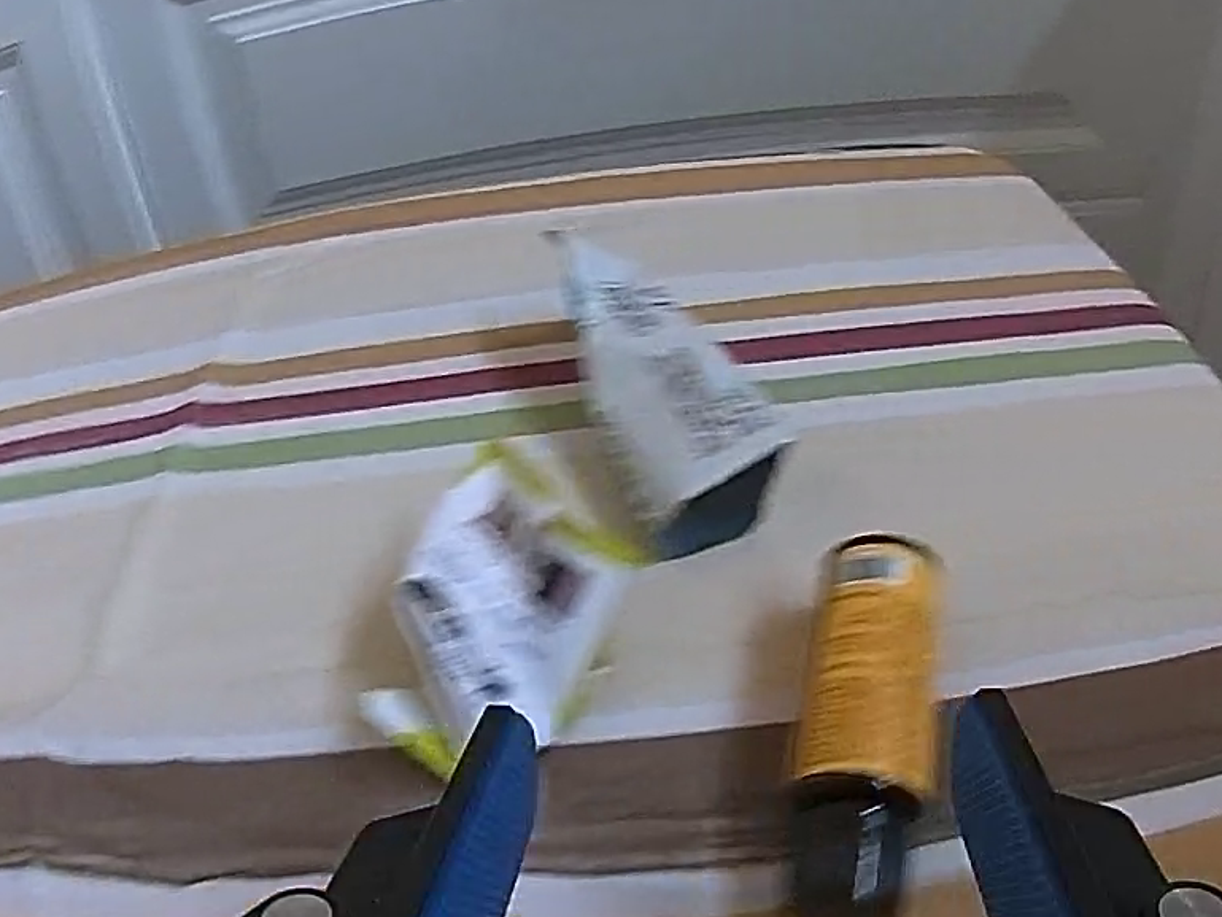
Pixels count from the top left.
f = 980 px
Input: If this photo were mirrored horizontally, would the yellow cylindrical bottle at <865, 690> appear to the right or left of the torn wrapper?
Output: left
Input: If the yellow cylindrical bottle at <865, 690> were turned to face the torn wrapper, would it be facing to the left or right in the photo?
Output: left
